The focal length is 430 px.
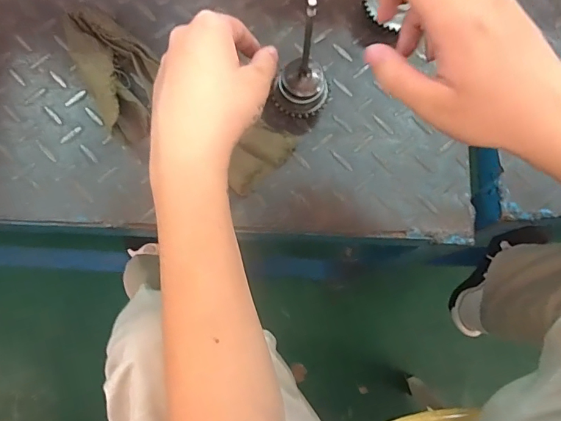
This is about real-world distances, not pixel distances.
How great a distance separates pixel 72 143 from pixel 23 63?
10.2 cm

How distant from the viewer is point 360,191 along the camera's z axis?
0.404m

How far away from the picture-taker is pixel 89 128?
0.419m

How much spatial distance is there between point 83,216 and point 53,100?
0.122 metres

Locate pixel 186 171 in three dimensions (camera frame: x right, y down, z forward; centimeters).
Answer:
(-5.7, -2.3, 26.2)

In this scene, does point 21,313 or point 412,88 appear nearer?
point 412,88

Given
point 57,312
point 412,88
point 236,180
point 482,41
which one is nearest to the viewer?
point 482,41

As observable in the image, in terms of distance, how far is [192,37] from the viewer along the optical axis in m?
0.285

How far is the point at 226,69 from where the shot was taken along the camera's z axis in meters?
0.285

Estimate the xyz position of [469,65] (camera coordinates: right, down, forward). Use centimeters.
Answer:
(10.4, -7.9, 24.3)

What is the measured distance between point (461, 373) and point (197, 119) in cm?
84.2

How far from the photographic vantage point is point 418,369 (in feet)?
3.077

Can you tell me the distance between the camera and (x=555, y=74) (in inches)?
9.89

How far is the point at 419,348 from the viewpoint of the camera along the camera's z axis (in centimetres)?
93.6

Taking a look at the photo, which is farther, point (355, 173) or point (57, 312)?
point (57, 312)

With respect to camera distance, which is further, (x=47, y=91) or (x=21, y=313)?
(x=21, y=313)

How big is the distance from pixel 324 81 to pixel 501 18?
0.570 feet

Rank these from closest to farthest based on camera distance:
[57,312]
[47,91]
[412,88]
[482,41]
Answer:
[482,41] < [412,88] < [47,91] < [57,312]

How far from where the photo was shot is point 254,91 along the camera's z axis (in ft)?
0.963

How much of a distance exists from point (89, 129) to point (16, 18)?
14.4cm

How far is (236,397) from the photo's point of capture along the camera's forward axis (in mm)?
270

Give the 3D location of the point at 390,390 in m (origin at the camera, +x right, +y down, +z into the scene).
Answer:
(0.260, 0.427, 0.990)

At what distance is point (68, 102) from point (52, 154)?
0.055 metres
